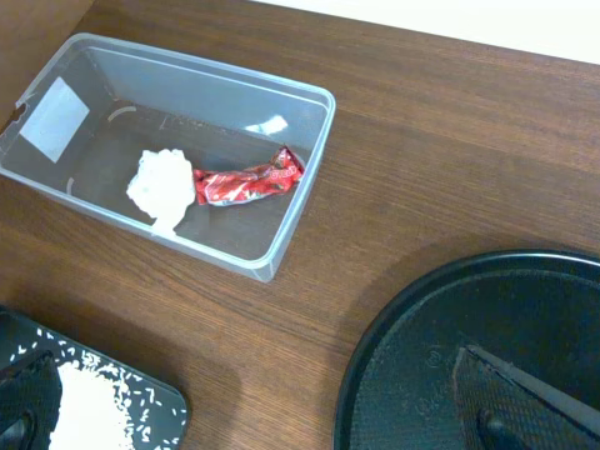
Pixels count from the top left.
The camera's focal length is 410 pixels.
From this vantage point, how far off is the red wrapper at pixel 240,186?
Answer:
I'd say 43.0 centimetres.
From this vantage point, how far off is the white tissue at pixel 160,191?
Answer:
I'd say 44.4 centimetres.
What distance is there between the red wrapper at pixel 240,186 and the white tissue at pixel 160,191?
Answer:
Around 8.9 centimetres.
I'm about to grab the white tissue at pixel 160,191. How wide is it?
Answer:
Close to 7.5 centimetres.
